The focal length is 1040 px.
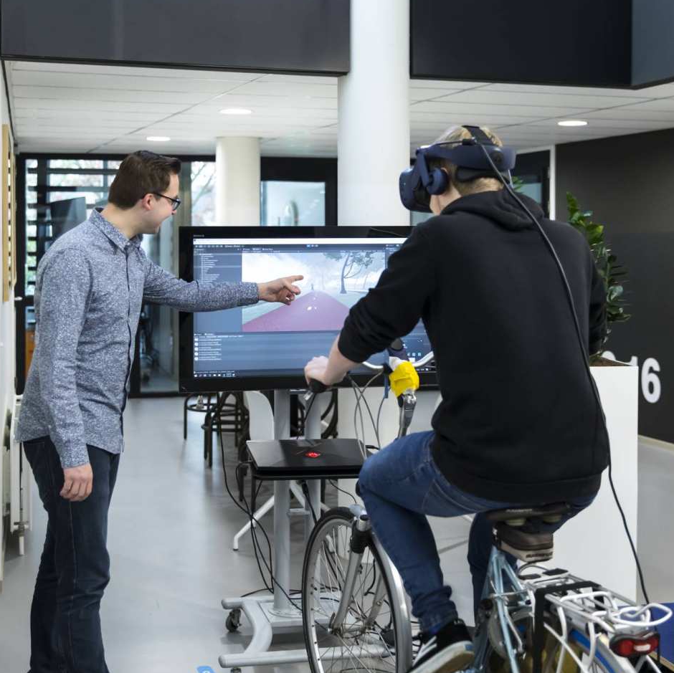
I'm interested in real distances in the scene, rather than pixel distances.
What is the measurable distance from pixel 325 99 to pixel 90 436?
4130 millimetres

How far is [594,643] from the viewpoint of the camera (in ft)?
6.13

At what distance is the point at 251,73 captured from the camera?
529cm

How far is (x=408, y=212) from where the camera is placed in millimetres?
5095

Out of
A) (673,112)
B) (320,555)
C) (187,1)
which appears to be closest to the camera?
(320,555)

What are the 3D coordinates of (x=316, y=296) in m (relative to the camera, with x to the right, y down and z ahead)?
(-0.07, -0.14, 3.73)

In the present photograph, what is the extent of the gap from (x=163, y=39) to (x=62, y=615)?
288 centimetres

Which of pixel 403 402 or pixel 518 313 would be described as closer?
pixel 518 313

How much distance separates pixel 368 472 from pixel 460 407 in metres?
0.40

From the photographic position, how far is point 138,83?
5806mm

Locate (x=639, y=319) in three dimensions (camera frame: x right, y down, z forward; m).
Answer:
(2.47, -0.14, 8.48)

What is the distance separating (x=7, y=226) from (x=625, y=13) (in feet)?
11.3

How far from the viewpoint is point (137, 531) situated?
5.41 meters

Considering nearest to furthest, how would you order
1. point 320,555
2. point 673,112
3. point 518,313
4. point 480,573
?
point 518,313 → point 480,573 → point 320,555 → point 673,112

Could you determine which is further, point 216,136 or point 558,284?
point 216,136

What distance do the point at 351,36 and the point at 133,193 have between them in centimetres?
238

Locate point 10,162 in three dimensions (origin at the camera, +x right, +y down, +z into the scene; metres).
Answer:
(-1.84, -0.98, 5.84)

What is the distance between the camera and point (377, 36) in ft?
16.1

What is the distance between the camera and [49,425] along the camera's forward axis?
2.72m

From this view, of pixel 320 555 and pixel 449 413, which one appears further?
pixel 320 555

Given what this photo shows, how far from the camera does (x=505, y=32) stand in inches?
212

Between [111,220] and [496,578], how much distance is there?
1470 mm

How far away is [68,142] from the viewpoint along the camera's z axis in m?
9.25
